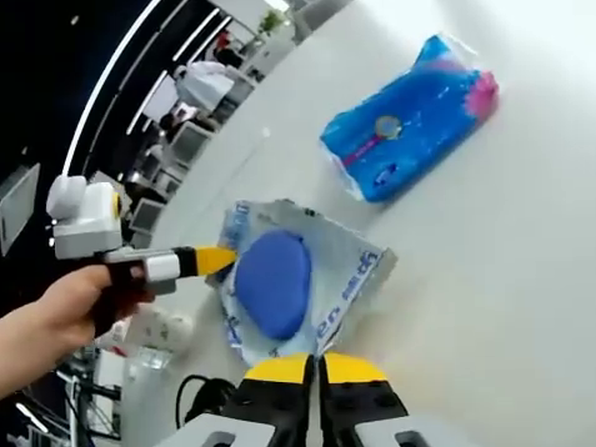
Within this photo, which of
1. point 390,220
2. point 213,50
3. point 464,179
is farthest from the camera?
point 213,50

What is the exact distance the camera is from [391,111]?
6.91 inches

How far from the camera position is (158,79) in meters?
4.02

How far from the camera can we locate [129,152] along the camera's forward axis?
14.100ft

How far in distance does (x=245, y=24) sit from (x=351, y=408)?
5.96 metres

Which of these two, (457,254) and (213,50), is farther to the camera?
(213,50)

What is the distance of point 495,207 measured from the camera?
10.8 centimetres

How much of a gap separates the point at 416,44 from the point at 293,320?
325 mm

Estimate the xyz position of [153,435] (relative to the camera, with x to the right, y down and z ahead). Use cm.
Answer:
(-23.5, 32.6, 26.7)

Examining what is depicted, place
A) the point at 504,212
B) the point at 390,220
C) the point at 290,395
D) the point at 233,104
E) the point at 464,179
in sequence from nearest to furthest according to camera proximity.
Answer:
the point at 290,395 → the point at 504,212 → the point at 464,179 → the point at 390,220 → the point at 233,104

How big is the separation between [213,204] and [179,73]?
8.262ft

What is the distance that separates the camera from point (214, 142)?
36.47 inches

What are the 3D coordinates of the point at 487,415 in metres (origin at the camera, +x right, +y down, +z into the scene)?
(0.076, 0.077, 0.064)

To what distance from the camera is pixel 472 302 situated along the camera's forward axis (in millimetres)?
97

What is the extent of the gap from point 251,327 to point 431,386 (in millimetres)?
143

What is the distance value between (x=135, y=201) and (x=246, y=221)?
10.647 ft

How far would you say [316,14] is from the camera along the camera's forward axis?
1.05m

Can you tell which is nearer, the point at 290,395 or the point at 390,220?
the point at 290,395

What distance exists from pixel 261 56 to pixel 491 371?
3224mm

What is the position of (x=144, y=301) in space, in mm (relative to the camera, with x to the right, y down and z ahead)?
(-153, 75, 222)

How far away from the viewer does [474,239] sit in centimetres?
11.1

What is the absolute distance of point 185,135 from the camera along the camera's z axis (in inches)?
94.56

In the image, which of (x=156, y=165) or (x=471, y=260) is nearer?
(x=471, y=260)
